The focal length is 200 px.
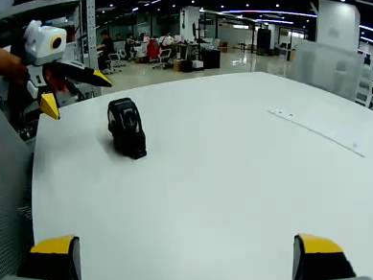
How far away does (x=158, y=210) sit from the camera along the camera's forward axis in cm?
23.9

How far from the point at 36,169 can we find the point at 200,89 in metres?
0.57

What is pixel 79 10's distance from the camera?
3.792 ft

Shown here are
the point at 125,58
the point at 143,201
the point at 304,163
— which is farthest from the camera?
the point at 125,58

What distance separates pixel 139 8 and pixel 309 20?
520.5cm

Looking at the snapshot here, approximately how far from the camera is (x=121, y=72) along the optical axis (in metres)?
4.46

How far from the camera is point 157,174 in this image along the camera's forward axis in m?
0.30

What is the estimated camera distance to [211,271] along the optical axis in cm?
16.8

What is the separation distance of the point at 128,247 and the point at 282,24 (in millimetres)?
6792

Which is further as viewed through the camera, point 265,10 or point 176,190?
point 265,10

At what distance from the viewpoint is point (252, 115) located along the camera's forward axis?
19.78 inches

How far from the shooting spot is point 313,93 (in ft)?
2.50

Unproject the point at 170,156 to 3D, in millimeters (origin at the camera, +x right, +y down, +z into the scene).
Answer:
(-27, 28, 341)

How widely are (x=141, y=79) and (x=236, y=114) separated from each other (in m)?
3.58

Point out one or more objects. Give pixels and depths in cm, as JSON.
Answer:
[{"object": "tape measure", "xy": [127, 128], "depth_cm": 32.7}]

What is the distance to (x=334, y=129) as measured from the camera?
1.476 ft

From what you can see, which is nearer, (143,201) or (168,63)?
(143,201)

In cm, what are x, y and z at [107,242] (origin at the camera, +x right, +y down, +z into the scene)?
(-8.7, 11.3, 19.3)
